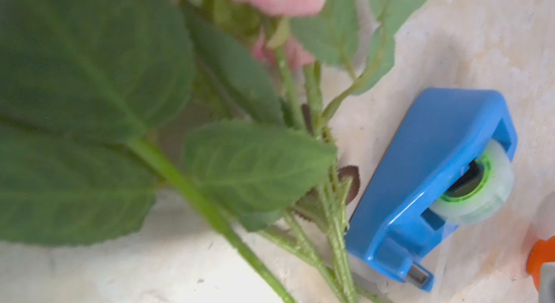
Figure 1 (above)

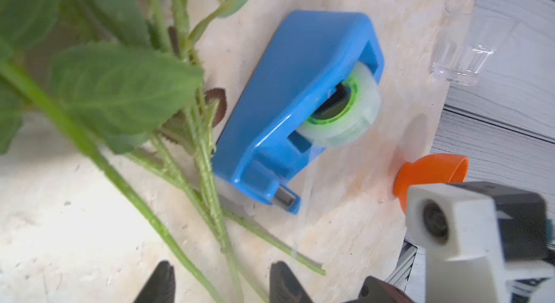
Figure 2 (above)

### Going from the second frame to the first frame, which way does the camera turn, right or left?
left

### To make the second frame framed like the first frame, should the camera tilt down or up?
up

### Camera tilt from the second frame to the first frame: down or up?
up

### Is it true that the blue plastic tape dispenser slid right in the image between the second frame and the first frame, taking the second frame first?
yes

